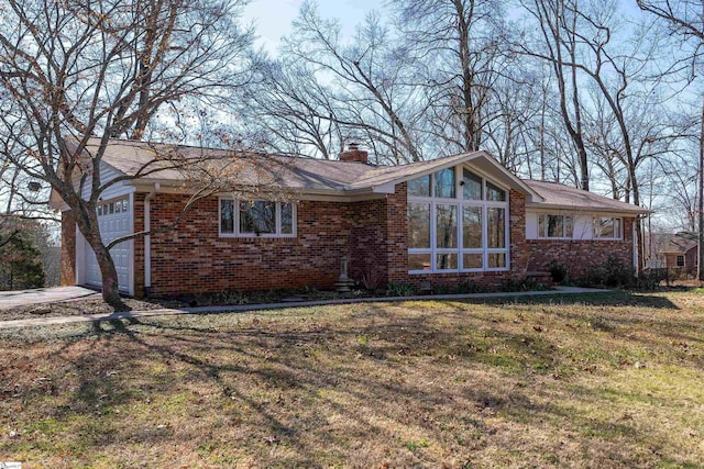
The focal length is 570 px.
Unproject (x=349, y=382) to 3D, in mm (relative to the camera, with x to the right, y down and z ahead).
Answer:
(-30, 1599, 6090)

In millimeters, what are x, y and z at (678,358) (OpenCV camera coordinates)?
(4443, 1693, 7703)

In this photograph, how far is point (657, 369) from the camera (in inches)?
279

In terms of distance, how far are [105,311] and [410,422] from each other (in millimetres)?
7719

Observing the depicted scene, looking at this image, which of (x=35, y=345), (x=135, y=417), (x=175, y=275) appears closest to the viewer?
(x=135, y=417)

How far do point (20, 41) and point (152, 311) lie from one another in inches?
225

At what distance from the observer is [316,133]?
3294 centimetres

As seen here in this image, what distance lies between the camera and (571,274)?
19734 millimetres

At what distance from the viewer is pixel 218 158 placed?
11.2 m

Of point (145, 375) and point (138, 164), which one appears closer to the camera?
point (145, 375)

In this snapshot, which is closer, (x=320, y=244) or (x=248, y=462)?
(x=248, y=462)

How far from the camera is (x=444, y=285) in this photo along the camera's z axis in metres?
15.0

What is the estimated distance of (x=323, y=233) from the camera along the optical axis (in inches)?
583

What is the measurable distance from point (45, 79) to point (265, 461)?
9223mm

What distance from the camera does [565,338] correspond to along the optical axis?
865cm

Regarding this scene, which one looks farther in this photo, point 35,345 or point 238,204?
point 238,204

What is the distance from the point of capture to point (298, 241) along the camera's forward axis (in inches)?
567

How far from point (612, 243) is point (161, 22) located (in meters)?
17.5

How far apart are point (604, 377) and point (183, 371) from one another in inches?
192

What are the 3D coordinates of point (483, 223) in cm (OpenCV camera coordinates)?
(369, -31, 1586)

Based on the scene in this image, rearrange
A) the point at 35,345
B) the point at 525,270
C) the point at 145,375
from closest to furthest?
the point at 145,375
the point at 35,345
the point at 525,270

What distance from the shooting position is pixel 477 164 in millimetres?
15367

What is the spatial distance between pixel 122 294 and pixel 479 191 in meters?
9.60
